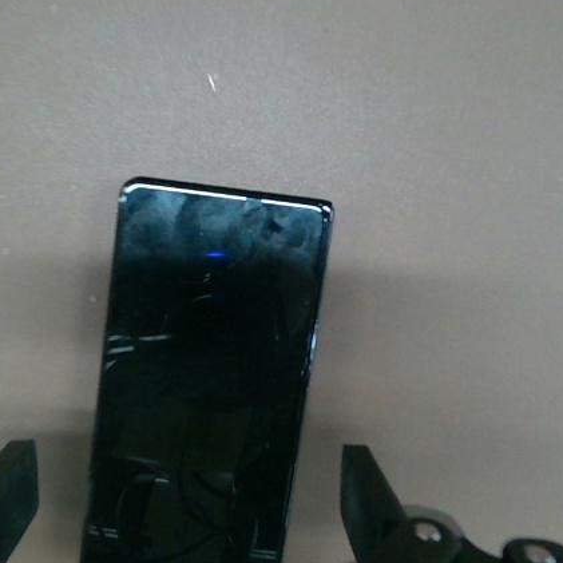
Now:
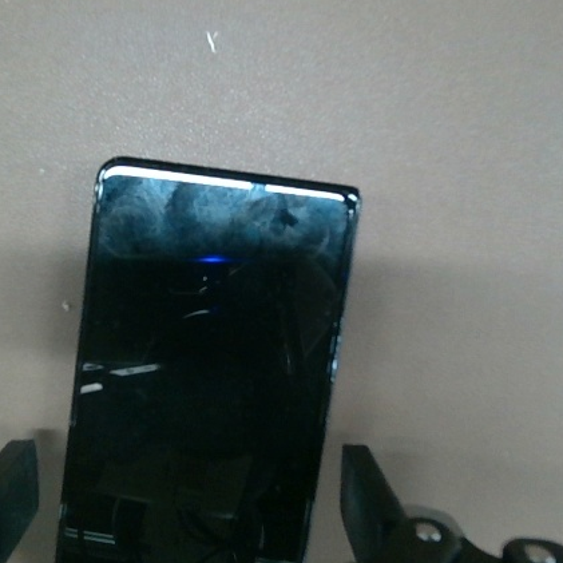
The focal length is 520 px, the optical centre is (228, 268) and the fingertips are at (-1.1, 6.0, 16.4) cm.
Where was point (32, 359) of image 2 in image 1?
[64, 343]
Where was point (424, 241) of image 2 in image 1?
[387, 243]
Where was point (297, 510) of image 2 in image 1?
[282, 491]
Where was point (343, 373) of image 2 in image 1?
[321, 354]
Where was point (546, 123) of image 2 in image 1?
[486, 147]
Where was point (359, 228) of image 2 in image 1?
[332, 233]
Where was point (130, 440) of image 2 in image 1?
[145, 410]
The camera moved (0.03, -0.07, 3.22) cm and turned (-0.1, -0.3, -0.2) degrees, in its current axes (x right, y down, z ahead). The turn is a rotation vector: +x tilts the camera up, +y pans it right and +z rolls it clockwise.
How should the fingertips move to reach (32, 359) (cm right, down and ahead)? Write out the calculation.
In image 1: (64, 343)
Lens distortion: small
Corrected for the turn = (64, 343) rotated by (0.1, 0.3, 0.2) degrees = (67, 341)
Shift in x = 67 − 32 = 35 px
Pixels from centre = 67 − 228 = -161 px
Depth = (focal length × move right − pixels from centre × move ahead) / shift = (520 × 0.03 − (-161) × 3.22) / 35 = (15.6 − (-518.42)) / 35 = 534.02 / 35 = 15.3 cm
Right of the camera = (x − centre x) × depth / focal length = (32 − 228) × 15.3 / 520 = -5.8 cm
Down from the camera = (y − centre y) × depth / focal length = (359 − 268) × 15.3 / 520 = 2.7 cm
Offset = (right, down, depth) − fingertips = (-5.8, 2.7, 15.3) − (-1.1, 6.0, 16.4) = (-4.7, -3.3, -1.1) cm
Is that point where the fingertips would close? no
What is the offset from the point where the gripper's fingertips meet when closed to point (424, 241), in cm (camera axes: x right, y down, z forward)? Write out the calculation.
In image 1: (387, 243)
Lens distortion: small
Corrected for the turn = (387, 243) rotated by (0.1, 0.3, 0.2) degrees = (390, 243)
Shift in x = 390 − 424 = -34 px
Pixels from centre = 390 − 228 = 162 px
Depth = (focal length × move right − pixels from centre × move ahead) / shift = (520 × 0.03 − 162 × 3.22) / (-34) = (15.6 − 521.64) / (-34) = -506.04 / (-34) = 14.9 cm
Right of the camera = (x − centre x) × depth / focal length = (424 − 228) × 14.9 / 520 = 5.6 cm
Down from the camera = (y − centre y) × depth / focal length = (241 − 268) × 14.9 / 520 = -0.8 cm
Offset = (right, down, depth) − fingertips = (5.6, -0.8, 14.9) − (-1.1, 6.0, 16.4) = (6.7, -6.8, -1.5) cm
Is that point where the fingertips would close? no
